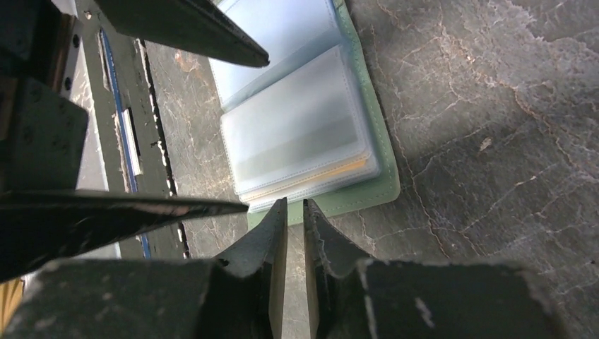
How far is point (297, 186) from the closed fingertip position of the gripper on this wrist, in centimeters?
2.7

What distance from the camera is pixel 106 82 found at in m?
0.325

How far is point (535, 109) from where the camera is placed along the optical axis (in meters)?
0.113

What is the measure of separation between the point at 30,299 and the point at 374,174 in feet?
0.447

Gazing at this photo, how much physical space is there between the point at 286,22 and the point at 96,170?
301 mm

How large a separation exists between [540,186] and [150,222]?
144mm

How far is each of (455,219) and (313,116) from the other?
0.086 m

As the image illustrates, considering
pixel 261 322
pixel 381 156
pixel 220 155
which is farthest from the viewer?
pixel 220 155

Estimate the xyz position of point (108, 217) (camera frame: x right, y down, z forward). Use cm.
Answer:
(-6.1, 1.5, 9.8)

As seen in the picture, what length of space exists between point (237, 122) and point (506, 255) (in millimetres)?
156

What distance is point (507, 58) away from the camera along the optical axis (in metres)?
0.118

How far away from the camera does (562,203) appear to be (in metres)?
0.109

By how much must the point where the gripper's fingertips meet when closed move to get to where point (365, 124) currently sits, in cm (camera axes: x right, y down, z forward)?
(3.5, -3.9, 0.1)

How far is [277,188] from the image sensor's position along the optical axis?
0.599 feet

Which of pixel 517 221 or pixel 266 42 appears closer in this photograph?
pixel 517 221

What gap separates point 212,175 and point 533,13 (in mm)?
201

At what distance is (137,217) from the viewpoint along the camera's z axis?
106mm

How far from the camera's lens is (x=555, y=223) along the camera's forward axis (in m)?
0.111

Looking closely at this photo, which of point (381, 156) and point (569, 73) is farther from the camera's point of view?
point (381, 156)

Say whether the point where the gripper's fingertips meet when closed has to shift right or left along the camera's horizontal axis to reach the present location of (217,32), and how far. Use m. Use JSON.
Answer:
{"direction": "left", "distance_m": 0.034}

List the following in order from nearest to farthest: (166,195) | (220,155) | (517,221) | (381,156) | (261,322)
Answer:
1. (261,322)
2. (517,221)
3. (381,156)
4. (220,155)
5. (166,195)

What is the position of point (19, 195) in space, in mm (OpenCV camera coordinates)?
(-72, 6, 78)

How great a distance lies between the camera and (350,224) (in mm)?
161

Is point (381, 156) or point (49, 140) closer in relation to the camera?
point (49, 140)

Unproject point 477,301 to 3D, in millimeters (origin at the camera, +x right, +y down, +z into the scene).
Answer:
(18, 13, 31)

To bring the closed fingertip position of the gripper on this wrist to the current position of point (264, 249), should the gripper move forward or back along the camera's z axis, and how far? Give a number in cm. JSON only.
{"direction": "back", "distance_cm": 6.5}

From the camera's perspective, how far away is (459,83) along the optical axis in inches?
5.04
